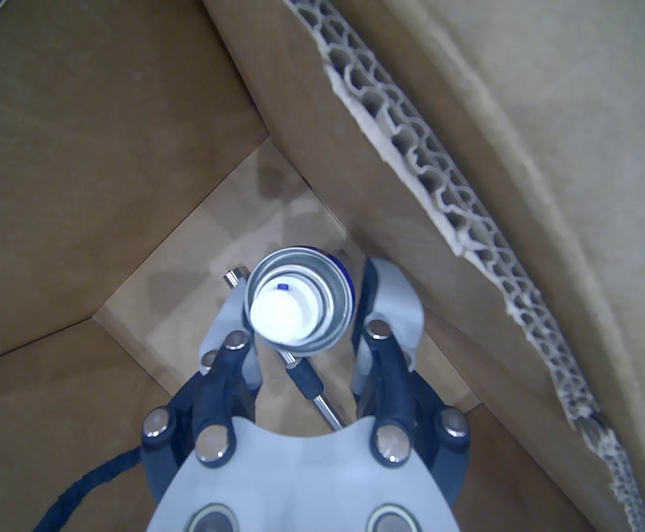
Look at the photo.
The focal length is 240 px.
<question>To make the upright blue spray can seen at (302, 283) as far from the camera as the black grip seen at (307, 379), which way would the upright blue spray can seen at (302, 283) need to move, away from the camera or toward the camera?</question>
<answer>away from the camera</answer>
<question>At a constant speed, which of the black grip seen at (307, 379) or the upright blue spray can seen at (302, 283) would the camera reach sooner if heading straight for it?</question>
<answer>the upright blue spray can</answer>
